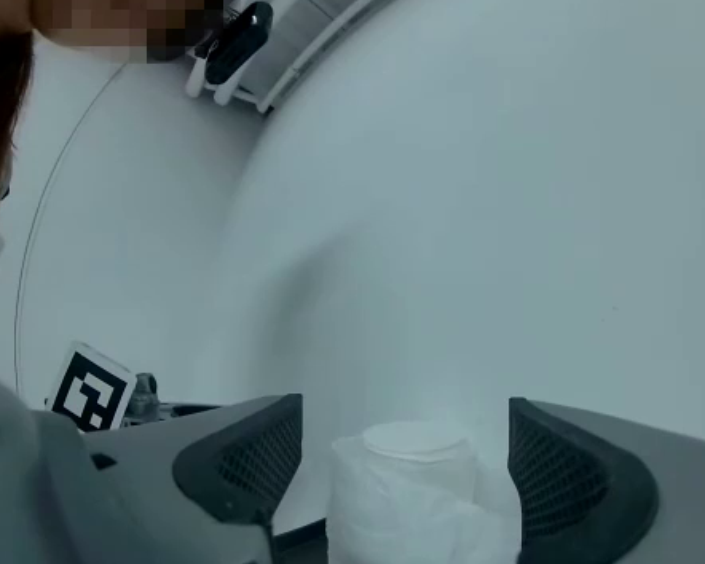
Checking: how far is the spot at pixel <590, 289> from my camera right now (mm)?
100 mm
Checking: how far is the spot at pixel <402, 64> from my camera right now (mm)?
339 mm
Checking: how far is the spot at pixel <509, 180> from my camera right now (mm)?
156 mm
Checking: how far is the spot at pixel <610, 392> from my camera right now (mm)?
79 mm
